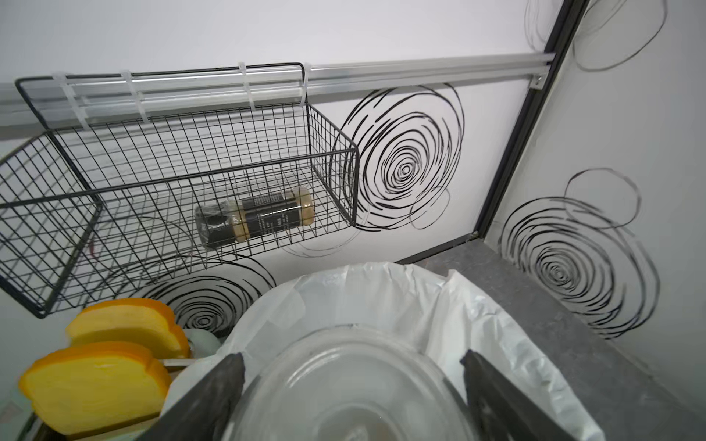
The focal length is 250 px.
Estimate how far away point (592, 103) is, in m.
0.47
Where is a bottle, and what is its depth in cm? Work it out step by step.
Position in the image: (234, 221)
Opposite edges: (251, 197), (258, 236)
Size in pixels = sqrt((258 - 251)^2 + (236 - 197)^2) = 40 px
Real size ≈ 3.6 cm
Distance from the camera = focal length * real size / size in pixels = 250 * 3.6 / 40 = 22.5 cm
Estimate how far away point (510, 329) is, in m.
0.20
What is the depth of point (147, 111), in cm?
26.1
